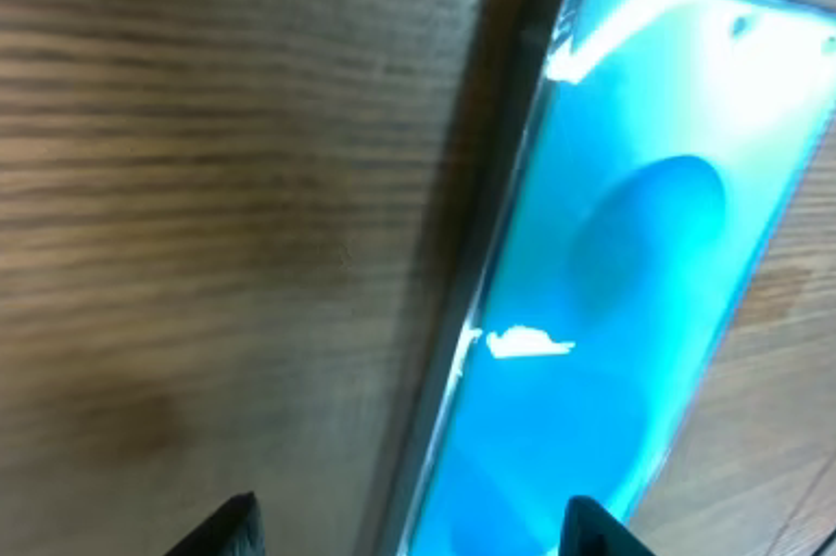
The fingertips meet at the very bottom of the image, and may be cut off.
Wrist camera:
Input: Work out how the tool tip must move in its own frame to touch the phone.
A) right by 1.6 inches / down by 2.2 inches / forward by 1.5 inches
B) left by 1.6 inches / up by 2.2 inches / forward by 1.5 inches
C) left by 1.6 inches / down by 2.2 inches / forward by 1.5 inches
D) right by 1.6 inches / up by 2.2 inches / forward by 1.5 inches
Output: D
